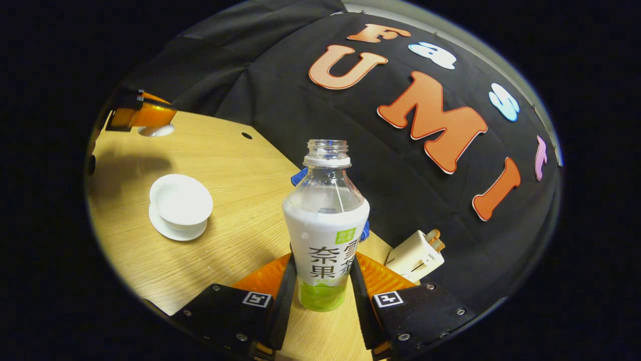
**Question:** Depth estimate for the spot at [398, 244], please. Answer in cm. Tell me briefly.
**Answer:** Maybe 55.6 centimetres.

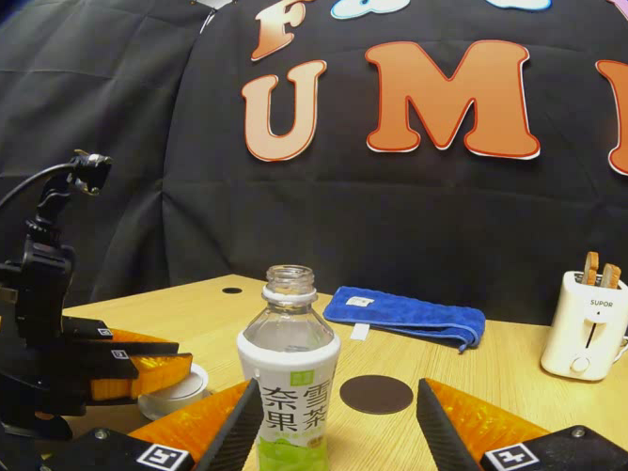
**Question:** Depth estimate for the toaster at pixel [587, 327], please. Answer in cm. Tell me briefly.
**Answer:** Maybe 27.2 centimetres.

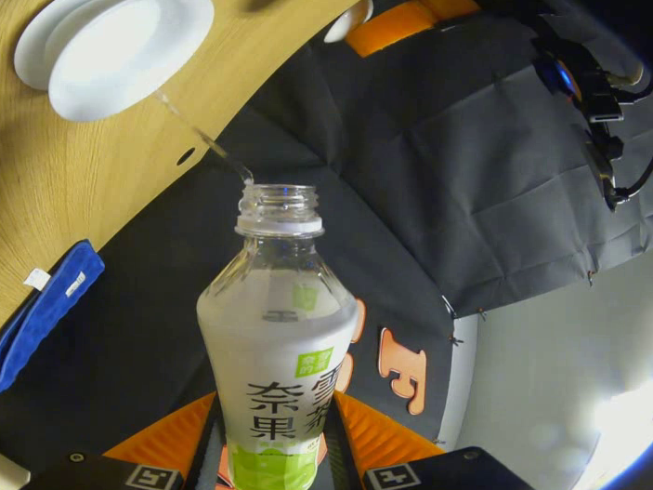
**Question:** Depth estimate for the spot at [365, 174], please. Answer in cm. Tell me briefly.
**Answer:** Maybe 90.8 centimetres.

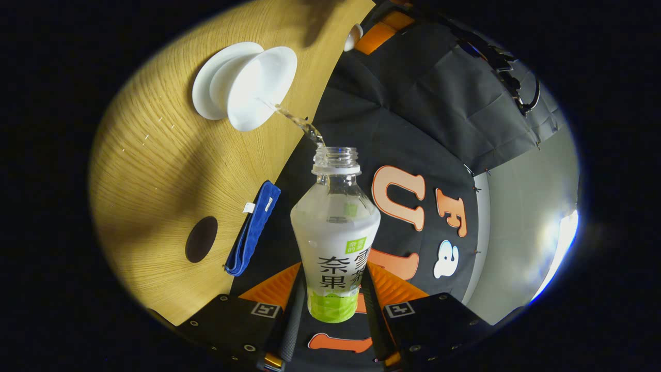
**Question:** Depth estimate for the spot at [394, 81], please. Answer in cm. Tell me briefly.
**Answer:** Maybe 62.7 centimetres.

